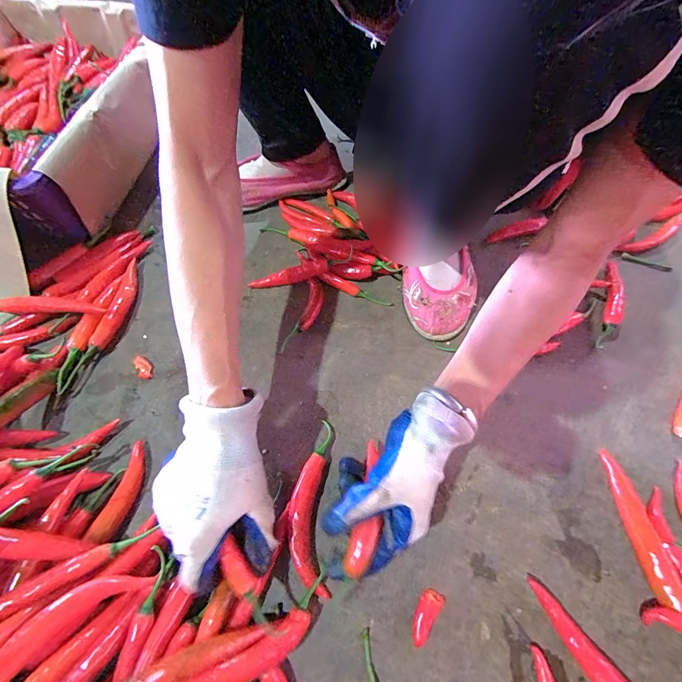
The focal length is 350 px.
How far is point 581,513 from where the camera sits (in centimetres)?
34.7

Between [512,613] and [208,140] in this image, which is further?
[512,613]

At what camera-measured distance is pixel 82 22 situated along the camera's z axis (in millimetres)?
609

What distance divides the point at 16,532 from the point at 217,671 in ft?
0.653

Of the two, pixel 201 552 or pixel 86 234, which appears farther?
pixel 86 234

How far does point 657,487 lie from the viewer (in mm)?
357

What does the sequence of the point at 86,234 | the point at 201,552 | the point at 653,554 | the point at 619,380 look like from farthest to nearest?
the point at 86,234
the point at 619,380
the point at 653,554
the point at 201,552

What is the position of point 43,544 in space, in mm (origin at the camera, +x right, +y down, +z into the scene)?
(-247, 169, 291)

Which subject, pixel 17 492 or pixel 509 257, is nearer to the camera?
pixel 17 492

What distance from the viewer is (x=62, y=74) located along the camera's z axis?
596 millimetres

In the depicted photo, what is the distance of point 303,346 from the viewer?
43.5cm

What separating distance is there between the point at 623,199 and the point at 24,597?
1.740ft

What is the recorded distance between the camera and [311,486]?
1.128ft

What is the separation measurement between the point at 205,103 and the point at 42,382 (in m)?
0.337

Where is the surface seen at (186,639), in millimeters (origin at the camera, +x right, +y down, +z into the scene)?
(-122, 235, 275)

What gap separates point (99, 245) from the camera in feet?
1.629

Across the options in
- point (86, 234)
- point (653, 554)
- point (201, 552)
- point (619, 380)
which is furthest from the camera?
point (86, 234)

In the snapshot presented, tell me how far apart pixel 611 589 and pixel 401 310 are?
34.8cm

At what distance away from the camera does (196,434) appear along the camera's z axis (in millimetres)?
287

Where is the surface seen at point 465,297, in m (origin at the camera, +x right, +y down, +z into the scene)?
(0.158, -0.055, 0.444)

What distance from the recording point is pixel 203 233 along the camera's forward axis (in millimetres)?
285

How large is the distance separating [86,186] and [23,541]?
412 mm

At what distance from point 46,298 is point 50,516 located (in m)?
0.267
